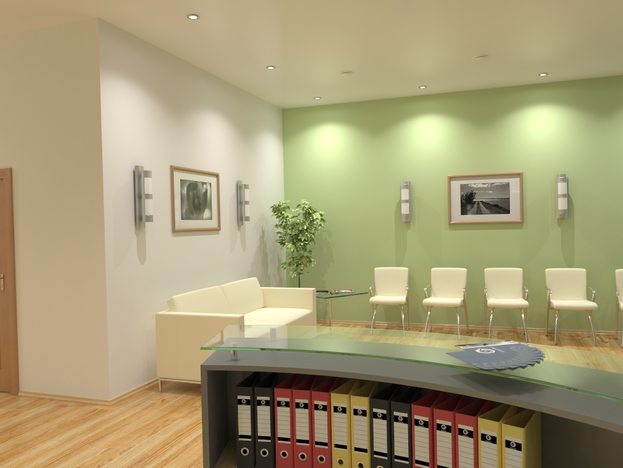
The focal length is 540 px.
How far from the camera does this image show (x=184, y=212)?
19.1ft

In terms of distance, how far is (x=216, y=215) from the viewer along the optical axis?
21.3 feet

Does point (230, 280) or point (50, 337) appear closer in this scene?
point (50, 337)

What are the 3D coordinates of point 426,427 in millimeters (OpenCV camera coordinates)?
(339, 571, 1594)

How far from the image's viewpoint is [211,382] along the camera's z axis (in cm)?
186

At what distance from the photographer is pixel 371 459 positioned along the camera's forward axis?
171cm

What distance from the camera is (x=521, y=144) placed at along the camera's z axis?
24.1 feet

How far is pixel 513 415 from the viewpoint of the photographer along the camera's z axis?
1607mm

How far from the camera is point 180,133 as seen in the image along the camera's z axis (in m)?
5.81

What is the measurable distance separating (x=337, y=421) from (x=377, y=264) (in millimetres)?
6379

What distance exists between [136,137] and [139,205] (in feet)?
2.10

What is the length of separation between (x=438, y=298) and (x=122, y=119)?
464 centimetres

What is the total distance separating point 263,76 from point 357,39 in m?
1.63

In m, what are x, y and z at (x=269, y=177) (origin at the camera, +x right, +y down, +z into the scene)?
(-0.62, -0.83, 8.00)

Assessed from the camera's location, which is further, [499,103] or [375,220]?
[375,220]

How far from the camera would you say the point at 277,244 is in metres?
8.25

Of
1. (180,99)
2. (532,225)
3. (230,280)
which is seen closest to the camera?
(180,99)

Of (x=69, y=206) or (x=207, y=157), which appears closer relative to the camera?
(x=69, y=206)

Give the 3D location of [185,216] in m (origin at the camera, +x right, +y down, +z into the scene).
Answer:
(-1.37, -0.20, 5.87)

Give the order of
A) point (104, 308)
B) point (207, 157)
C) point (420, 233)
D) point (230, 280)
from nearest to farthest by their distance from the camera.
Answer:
point (104, 308) < point (207, 157) < point (230, 280) < point (420, 233)

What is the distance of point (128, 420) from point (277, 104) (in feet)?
17.2

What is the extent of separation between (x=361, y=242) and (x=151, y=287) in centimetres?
370

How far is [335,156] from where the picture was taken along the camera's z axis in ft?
27.0
